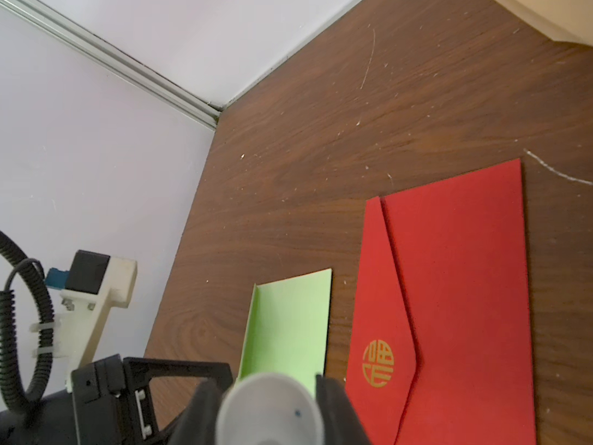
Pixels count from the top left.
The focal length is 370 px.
How distant is point (559, 13) from point (194, 256) (inches)? A rough figure will do. Number only.

21

Say which is nearer to the lens: point (467, 7) or point (210, 66).

point (467, 7)

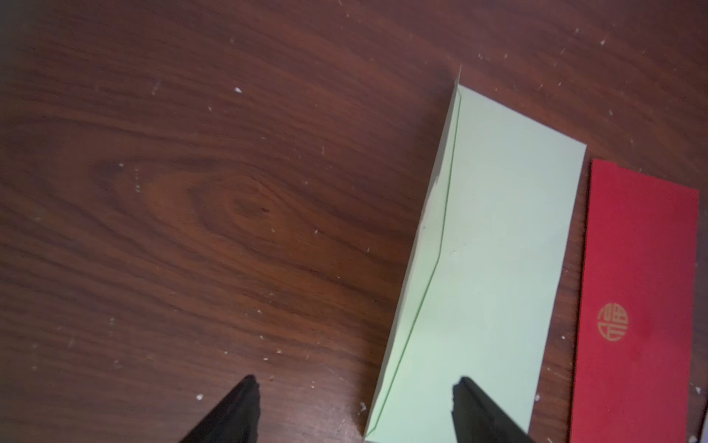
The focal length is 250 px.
How distant is point (615, 13) from point (269, 403) (inches)? A rough figure will do. Number only.

14

Say which is nearer to the lens: point (189, 140) or point (619, 131).

point (189, 140)

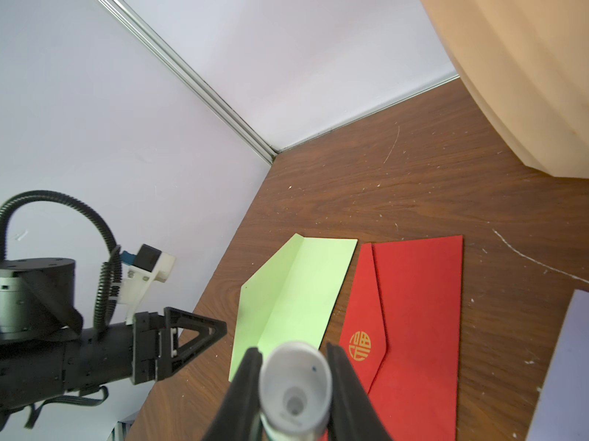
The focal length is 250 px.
How distant is point (413, 213) from point (392, 413) (inches)? A rough figure will do. Number only.

8

Say which is nearer to the lens: point (413, 213) or point (531, 189).

point (531, 189)

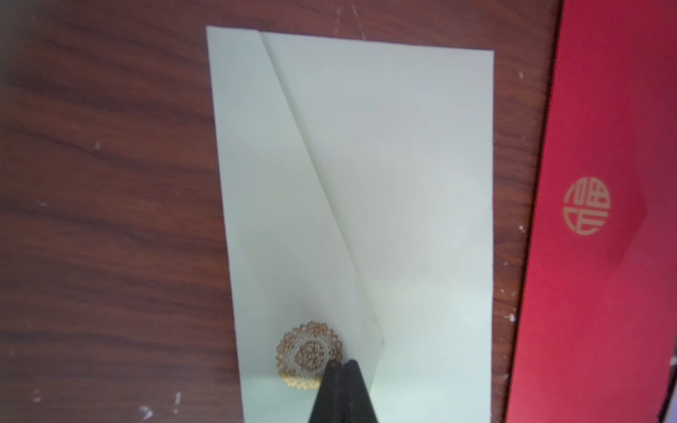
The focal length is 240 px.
How distant is point (101, 61) from point (213, 308) (inches)? A rough figure will do. Number only.

3

Say which is nearer to the lens: point (268, 83) or point (559, 145).

point (268, 83)

